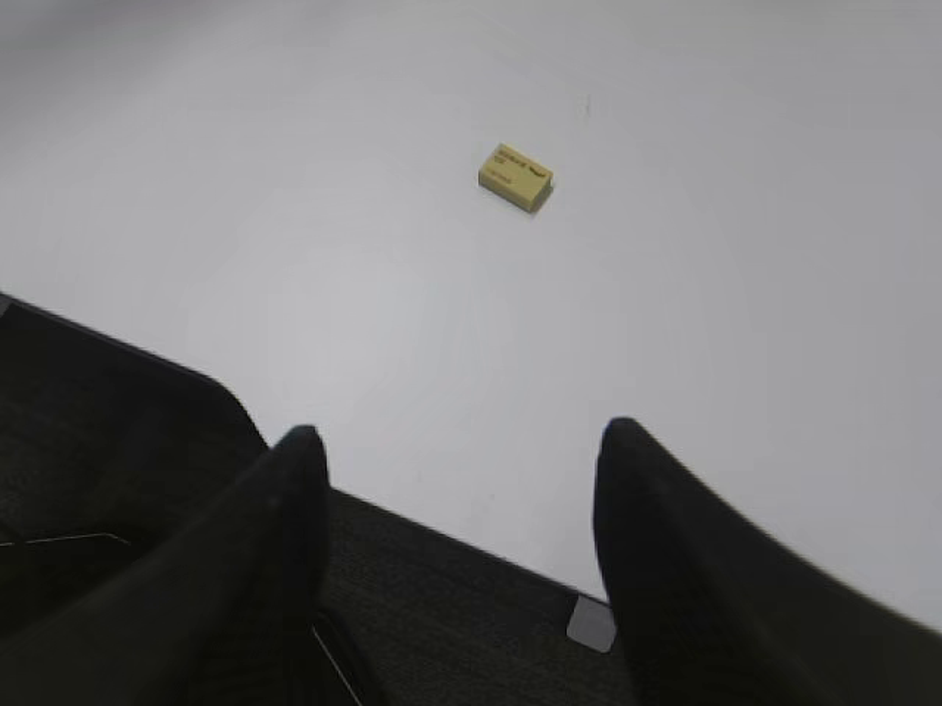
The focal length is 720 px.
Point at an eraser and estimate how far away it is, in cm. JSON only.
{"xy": [517, 174], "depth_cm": 36.0}
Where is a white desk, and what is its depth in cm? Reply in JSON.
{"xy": [707, 294], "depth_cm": 35.0}
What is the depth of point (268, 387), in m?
0.326
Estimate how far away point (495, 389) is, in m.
0.329
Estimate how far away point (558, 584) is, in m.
0.302
